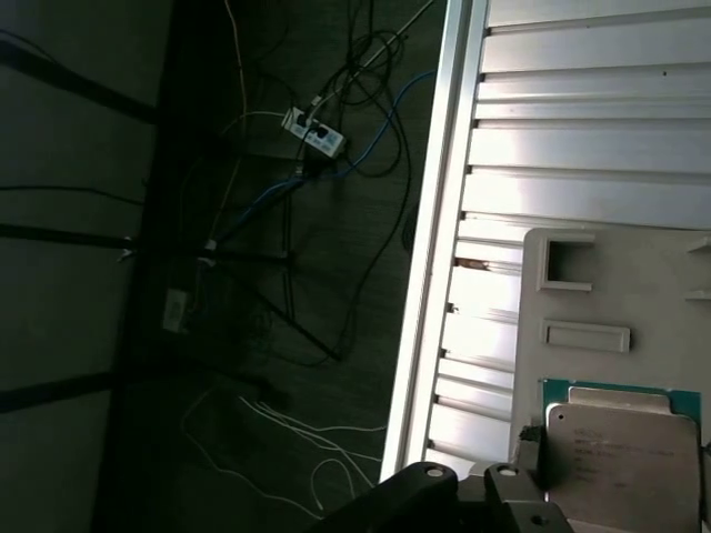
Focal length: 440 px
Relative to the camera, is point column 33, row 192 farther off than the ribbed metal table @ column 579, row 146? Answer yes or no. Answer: yes
